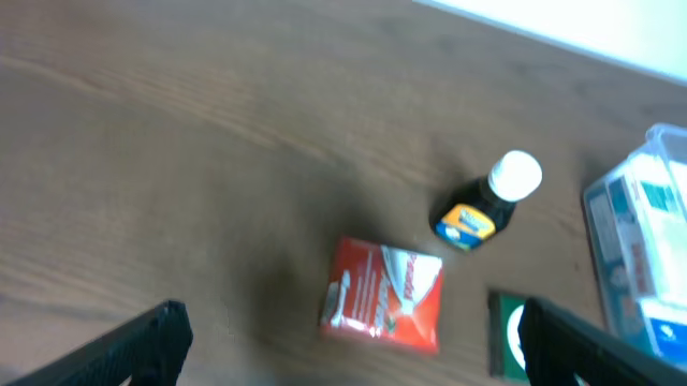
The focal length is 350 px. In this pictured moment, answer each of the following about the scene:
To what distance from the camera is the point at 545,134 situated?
0.423 meters

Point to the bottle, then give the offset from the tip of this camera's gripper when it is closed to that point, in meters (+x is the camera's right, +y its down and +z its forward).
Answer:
[488,201], offset (0.107, -0.028, 0.162)

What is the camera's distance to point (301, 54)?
414 mm

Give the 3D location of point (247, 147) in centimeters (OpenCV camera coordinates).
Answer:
(-9.5, -4.5, 33.7)

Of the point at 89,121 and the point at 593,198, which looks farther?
the point at 593,198

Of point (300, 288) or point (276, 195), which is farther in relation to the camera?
point (276, 195)

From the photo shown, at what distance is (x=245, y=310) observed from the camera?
266 millimetres

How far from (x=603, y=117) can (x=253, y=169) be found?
1.502 feet

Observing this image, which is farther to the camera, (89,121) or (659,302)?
(89,121)

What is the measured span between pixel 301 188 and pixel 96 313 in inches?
7.20

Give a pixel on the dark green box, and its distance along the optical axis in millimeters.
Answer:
(506, 329), 88 millimeters

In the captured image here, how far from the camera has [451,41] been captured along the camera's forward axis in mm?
481

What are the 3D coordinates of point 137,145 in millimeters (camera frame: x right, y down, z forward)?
(-190, -45, 317)

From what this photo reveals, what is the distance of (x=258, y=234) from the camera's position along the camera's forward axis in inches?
11.70

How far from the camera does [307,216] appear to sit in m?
0.314

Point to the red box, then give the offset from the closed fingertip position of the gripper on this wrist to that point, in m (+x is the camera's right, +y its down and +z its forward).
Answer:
(383,295), offset (0.029, 0.041, 0.161)

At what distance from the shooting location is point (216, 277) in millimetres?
274

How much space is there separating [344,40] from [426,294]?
33.0 centimetres

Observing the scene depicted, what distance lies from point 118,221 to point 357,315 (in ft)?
0.678

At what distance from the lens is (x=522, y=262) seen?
32.9 centimetres
